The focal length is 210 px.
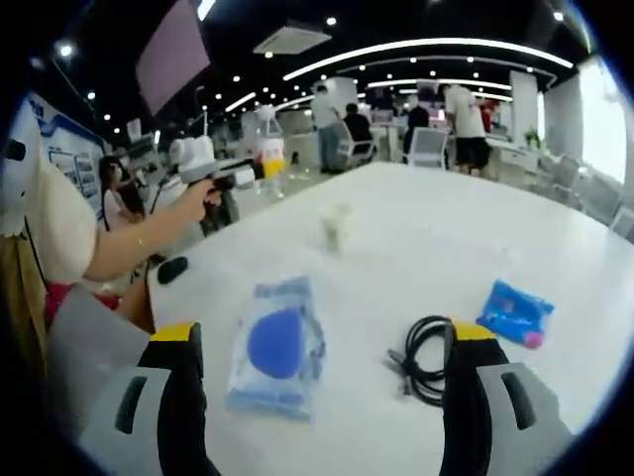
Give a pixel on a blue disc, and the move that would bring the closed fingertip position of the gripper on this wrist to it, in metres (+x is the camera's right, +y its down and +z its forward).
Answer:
(276, 344), offset (-0.071, 0.092, 0.121)

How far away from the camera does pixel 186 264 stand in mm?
448

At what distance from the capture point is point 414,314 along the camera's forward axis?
0.267 m

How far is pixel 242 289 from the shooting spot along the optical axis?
36.7cm

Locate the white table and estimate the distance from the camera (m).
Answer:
(427, 248), 0.393 m

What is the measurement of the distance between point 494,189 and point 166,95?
1323 mm

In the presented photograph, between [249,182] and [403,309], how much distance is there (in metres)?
0.305

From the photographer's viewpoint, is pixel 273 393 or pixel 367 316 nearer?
pixel 273 393

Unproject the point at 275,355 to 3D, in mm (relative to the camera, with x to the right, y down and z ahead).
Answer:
(-59, 157, 235)

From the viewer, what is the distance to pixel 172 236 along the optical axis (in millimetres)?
286

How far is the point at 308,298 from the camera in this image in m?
0.312

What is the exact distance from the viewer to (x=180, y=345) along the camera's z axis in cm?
7.3

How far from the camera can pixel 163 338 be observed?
0.074m

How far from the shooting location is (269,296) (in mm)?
330

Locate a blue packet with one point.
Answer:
(514, 310)

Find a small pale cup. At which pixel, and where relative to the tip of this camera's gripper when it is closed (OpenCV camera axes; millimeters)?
(334, 225), offset (13, -72, 271)

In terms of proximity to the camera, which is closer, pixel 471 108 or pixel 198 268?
pixel 198 268

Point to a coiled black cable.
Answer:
(424, 356)

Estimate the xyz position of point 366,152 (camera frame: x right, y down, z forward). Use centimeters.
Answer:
(62.5, -114.5, 274.1)

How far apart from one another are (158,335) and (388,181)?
2.710 ft

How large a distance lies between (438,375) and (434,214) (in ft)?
1.430
